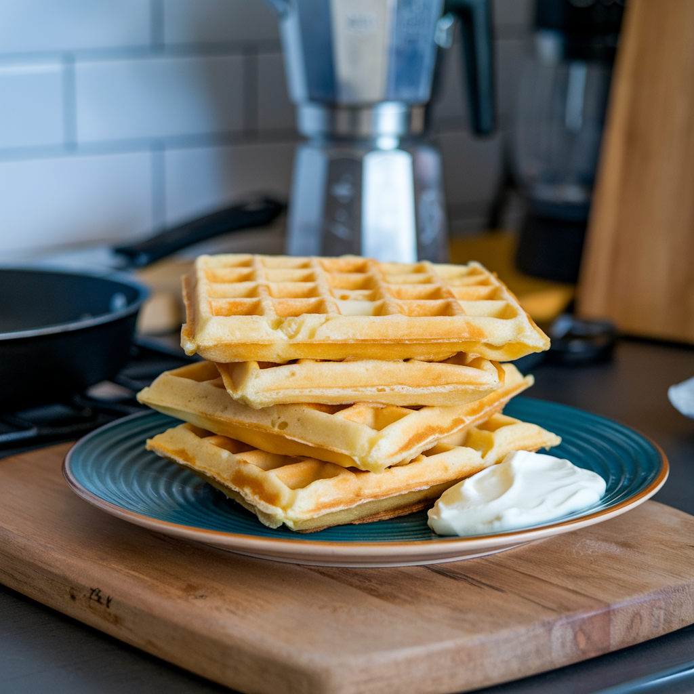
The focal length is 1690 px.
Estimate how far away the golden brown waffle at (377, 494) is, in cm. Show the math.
Endpoints: (146, 448), (557, 435)
True span ≈ 22.6 cm
Apparent span = √((557 − 146)² + (448 − 435)²) = 411 px
Depth = focal length × true span ÷ apparent span = 1690 × 22.6 ÷ 411 = 92.9 cm
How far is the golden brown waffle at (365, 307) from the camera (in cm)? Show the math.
Endpoints: (182, 337), (549, 337)
True span ≈ 20.6 cm
Apparent span = 549 − 182 = 367 px
Depth = focal length × true span ÷ apparent span = 1690 × 20.6 ÷ 367 = 94.9 cm
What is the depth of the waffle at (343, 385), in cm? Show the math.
Endpoints: (224, 386), (503, 377)
True span ≈ 15.1 cm
Apparent span = √((503 − 224)² + (386 − 377)²) = 279 px
Depth = focal length × true span ÷ apparent span = 1690 × 15.1 ÷ 279 = 91.5 cm
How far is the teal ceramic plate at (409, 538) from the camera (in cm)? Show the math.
Endpoints: (68, 485), (668, 463)
True span ≈ 33.2 cm
Apparent span = √((668 − 68)² + (485 − 463)²) = 600 px
Depth = focal length × true span ÷ apparent span = 1690 × 33.2 ÷ 600 = 93.5 cm
